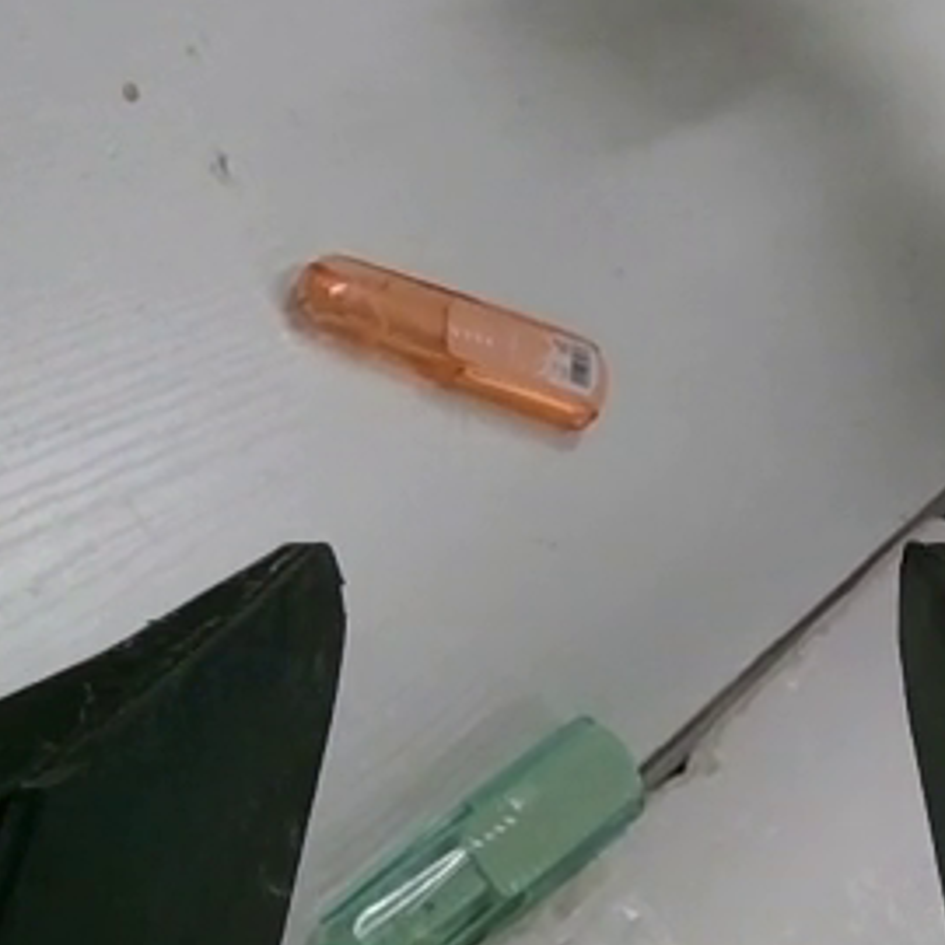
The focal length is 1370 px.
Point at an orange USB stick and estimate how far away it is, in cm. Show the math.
Location: (488, 351)
Endpoints: (298, 281), (603, 395)
Span in the image = √((603 - 298)² + (395 - 281)²) = 326 px
True span ≈ 8.4 cm
Depth = focal length · true span / span in the image = 1370 · 8.4 / 326 = 35.3 cm
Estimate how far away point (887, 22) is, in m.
0.582
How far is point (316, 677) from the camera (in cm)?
14.1
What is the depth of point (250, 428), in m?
0.310
